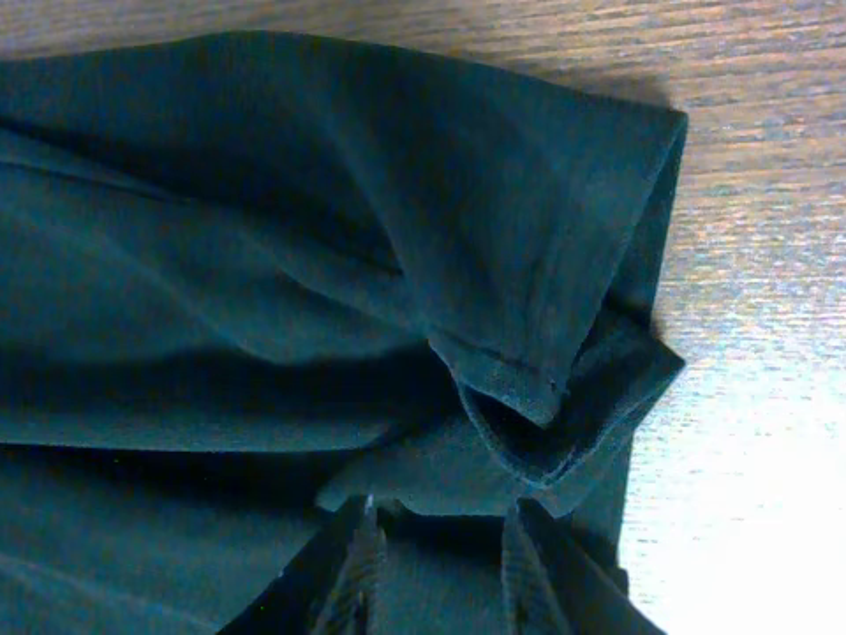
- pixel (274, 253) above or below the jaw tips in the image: above
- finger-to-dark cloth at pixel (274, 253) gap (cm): 10.2
